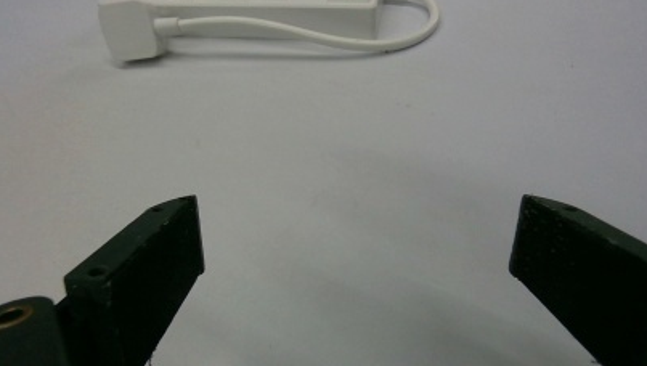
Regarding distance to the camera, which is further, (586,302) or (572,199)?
(572,199)

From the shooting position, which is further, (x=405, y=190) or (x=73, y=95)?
(x=73, y=95)

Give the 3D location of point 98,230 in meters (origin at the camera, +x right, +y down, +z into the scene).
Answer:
(-0.102, 0.022, 0.157)

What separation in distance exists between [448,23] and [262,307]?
232 mm

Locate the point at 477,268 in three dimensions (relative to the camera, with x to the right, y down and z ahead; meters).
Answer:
(0.058, 0.033, 0.131)

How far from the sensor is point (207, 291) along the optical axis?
5.29 inches

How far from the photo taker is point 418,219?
14.7 centimetres

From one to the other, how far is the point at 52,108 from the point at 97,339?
225mm

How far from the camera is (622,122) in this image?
17.4 centimetres

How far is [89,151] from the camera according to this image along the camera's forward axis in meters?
0.192

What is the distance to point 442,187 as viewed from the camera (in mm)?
157

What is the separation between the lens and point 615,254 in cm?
6.7

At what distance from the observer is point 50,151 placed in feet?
0.640

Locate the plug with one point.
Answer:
[130,29]

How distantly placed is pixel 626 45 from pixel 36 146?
36.0cm

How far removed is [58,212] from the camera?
0.165m

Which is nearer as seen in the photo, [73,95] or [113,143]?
[113,143]

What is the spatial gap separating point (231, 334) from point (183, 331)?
18 millimetres
